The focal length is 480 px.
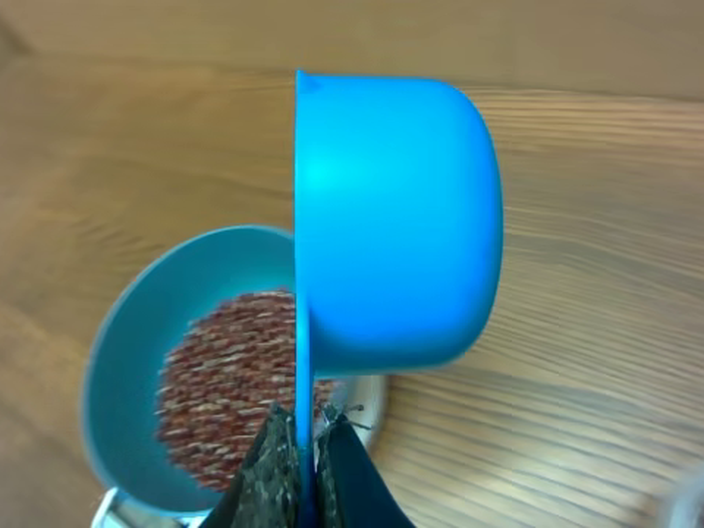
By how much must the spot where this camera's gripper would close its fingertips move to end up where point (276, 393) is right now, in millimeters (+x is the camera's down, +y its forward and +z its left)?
(46, 197, 40)

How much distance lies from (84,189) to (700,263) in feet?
1.96

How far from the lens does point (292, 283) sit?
324mm

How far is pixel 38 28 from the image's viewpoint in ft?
2.33

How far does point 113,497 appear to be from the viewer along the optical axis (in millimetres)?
322

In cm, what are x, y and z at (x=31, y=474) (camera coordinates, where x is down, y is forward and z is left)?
(17.1, 36.8, 26.1)

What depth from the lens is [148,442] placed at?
290 mm

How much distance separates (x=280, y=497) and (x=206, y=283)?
288 mm

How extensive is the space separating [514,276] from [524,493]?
14.3 centimetres

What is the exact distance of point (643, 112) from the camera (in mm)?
394

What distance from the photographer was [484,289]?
0.11 metres

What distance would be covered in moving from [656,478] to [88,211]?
0.56 meters

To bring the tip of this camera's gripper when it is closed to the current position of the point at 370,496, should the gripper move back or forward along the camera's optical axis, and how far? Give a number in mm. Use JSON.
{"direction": "back", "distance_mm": 34}

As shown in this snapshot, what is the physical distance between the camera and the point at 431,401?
319mm

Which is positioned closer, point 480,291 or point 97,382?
point 480,291

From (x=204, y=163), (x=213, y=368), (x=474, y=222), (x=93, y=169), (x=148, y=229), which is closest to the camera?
(x=474, y=222)

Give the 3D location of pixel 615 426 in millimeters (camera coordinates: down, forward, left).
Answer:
(94, 287, -153)

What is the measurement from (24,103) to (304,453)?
2.820 feet

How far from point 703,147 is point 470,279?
35.8 cm

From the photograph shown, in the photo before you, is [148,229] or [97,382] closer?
[97,382]

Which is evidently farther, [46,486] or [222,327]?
[46,486]

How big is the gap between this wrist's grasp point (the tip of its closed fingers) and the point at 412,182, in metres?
0.06

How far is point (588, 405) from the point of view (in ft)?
0.97

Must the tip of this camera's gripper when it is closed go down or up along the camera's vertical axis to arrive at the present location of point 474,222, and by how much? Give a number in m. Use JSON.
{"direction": "up", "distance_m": 0.043}

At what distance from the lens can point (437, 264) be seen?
0.10 meters

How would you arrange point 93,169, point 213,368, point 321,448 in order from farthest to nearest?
point 93,169 > point 213,368 > point 321,448

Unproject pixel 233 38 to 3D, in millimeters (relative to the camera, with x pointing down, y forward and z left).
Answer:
(-265, 548, 139)
